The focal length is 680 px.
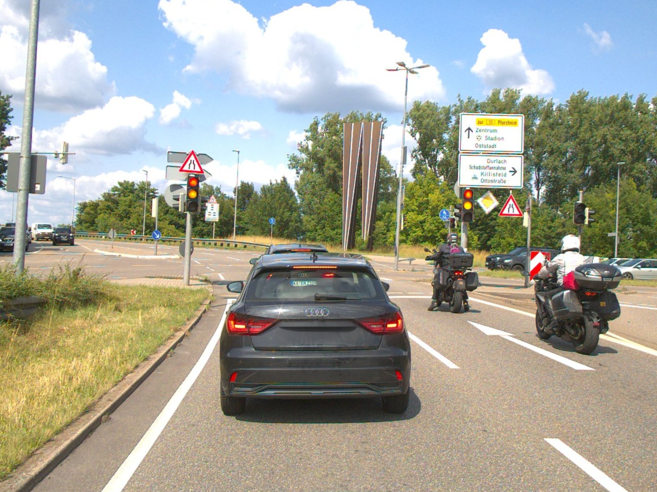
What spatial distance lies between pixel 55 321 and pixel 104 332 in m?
0.92

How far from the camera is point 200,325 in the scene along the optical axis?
41.1ft

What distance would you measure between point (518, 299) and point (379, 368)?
12468mm

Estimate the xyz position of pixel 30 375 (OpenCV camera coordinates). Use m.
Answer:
(-2.91, 1.21, 6.58)

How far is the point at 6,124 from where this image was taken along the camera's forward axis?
55.1 meters

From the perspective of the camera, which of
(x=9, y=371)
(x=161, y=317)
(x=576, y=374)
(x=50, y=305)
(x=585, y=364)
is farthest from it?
(x=161, y=317)

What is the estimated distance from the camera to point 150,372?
7.76 metres

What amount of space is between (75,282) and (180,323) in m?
2.11

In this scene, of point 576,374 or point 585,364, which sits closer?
point 576,374

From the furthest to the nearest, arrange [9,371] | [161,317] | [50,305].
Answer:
[161,317]
[50,305]
[9,371]

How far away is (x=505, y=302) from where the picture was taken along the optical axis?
17.6 meters

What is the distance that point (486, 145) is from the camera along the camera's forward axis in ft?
77.5

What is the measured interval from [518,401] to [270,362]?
8.87 feet

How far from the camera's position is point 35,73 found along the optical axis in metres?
10.7

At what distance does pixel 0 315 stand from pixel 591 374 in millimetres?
7311

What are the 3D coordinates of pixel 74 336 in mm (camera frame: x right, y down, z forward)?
(-3492, 1190, 9250)

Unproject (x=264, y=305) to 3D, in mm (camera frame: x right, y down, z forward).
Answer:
(-547, 489, 5766)

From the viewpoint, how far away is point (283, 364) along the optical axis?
5707mm

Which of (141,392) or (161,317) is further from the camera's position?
(161,317)

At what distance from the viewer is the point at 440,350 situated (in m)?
9.70

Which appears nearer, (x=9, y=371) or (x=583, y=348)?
(x=9, y=371)

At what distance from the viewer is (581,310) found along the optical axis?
948cm

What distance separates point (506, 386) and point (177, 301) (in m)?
9.48
